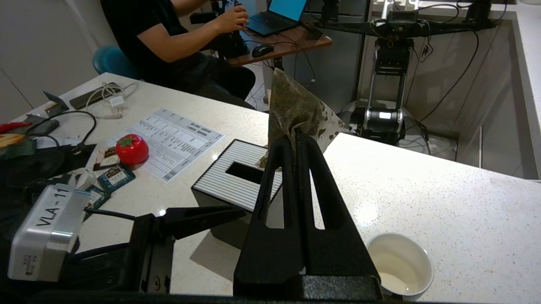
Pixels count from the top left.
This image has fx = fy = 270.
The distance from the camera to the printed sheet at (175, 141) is 77.8cm.
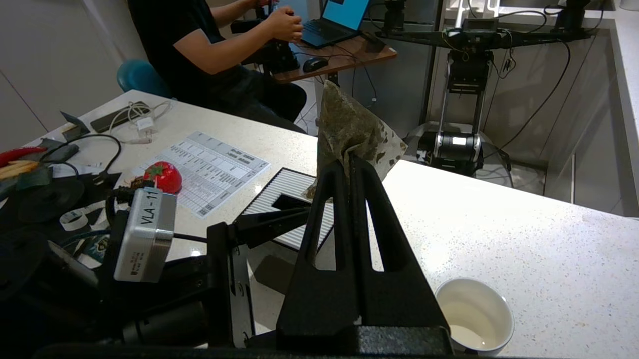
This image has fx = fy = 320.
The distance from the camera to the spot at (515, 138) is 160.8cm.
